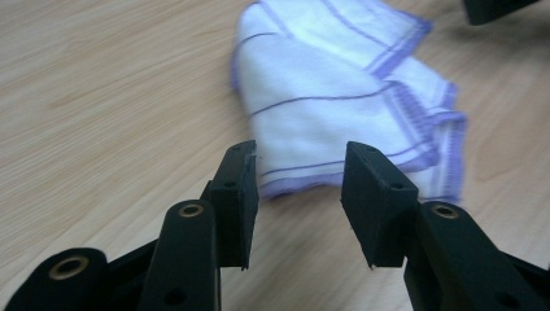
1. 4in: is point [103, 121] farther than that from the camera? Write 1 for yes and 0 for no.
1
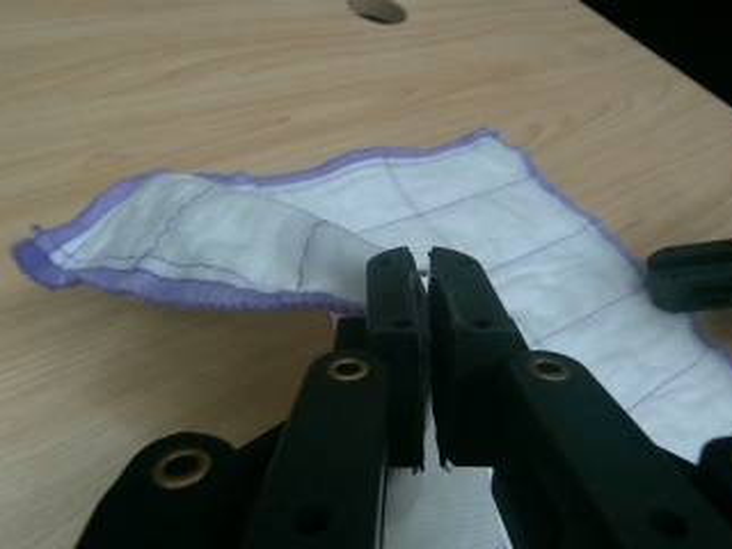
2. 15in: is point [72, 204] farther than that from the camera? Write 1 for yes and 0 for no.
0
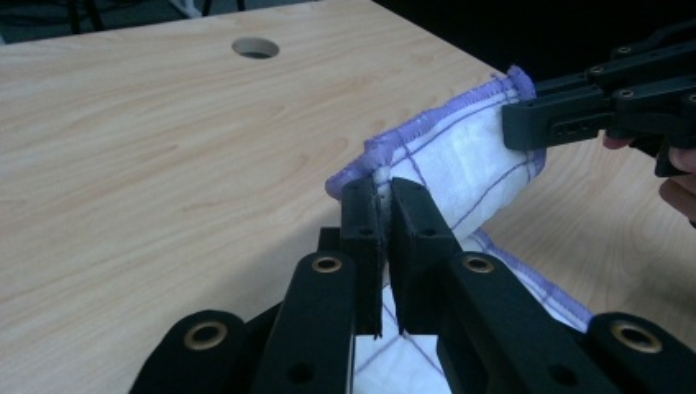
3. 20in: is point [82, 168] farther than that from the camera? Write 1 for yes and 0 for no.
0
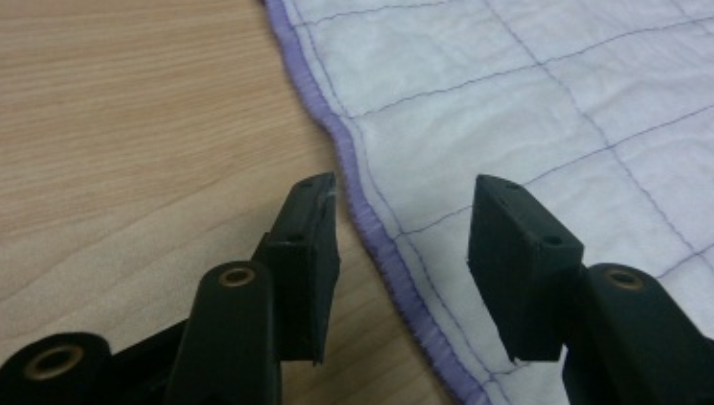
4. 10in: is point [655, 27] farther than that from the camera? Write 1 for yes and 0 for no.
0
